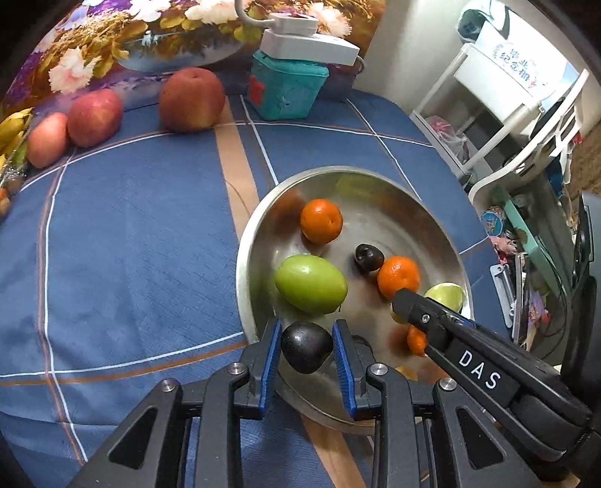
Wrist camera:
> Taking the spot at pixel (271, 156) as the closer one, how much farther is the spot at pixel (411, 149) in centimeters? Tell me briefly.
12.5cm farther.
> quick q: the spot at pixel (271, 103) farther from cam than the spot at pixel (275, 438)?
Yes
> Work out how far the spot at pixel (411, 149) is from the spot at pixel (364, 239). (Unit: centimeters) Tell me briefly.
roughly 25.2cm
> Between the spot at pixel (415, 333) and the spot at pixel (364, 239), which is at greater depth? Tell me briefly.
The spot at pixel (364, 239) is deeper.
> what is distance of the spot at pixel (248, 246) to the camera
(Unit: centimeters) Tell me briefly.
Around 14.3cm.
